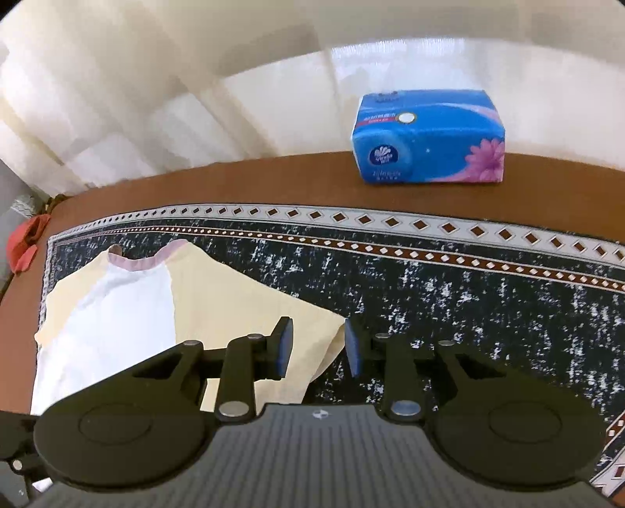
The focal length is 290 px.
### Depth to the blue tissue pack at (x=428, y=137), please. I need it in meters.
It's 0.210 m away.

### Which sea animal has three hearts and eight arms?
An octopus

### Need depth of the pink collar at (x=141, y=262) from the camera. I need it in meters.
0.290 m.

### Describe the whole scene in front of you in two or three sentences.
A cream and white shirt with a pinkish collar lies on a dark speckled cloth with a patterned border, which covers part of a brown surface. A blue packet with a pink flower on it sits near the back, in front of a pale, sheer curtain. Something red lies at the far left, and my black gripper is in the foreground.

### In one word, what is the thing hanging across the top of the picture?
Curtain

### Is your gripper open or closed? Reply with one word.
Open

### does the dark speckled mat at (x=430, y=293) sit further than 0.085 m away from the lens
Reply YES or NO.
YES

